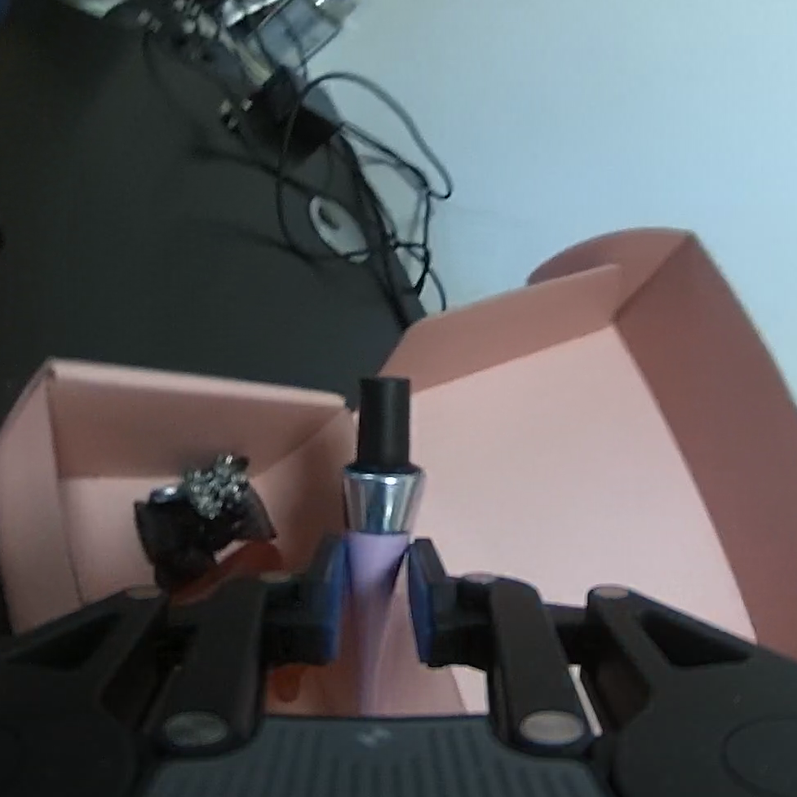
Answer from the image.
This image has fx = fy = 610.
Query: Sliding the pink cardboard box near (608, 424) straight sideways out of the frame, which way is the shorter trip, left or right?
A) right B) left
Result: A
Query: If the wrist turned the camera toward the pink cardboard box near (608, 424), would it be turning right or left?
A) right B) left
Result: A
